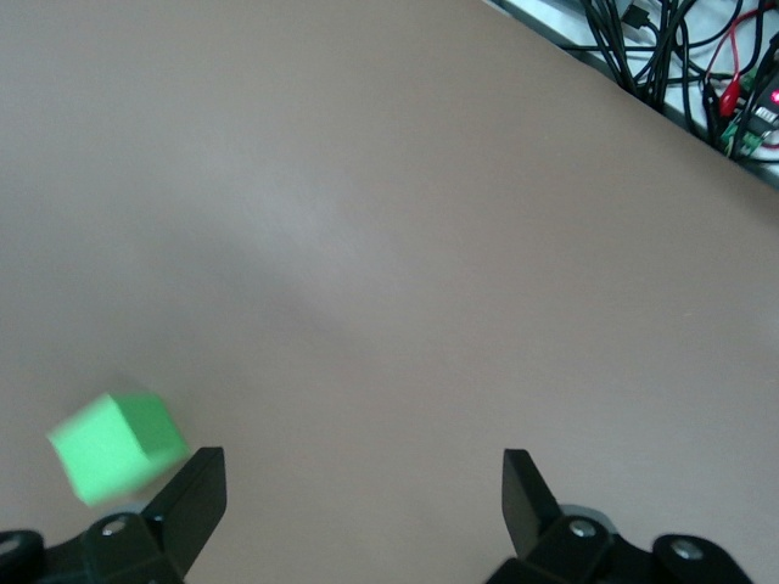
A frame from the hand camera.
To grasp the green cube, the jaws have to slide left.
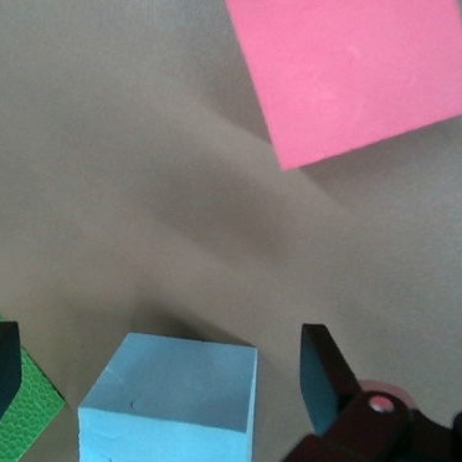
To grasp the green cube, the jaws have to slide left.
